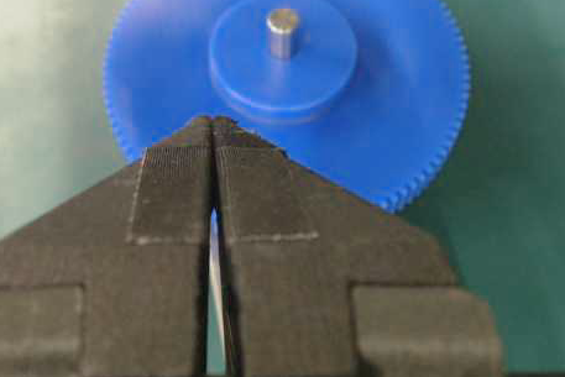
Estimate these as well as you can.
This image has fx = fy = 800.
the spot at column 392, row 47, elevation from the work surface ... 50 millimeters
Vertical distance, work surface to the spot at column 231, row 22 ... 58 millimeters
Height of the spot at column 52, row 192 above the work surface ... 0 millimeters
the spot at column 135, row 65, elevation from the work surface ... 48 millimeters
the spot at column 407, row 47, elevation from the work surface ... 50 millimeters
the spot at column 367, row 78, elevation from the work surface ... 48 millimeters
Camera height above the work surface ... 318 millimeters
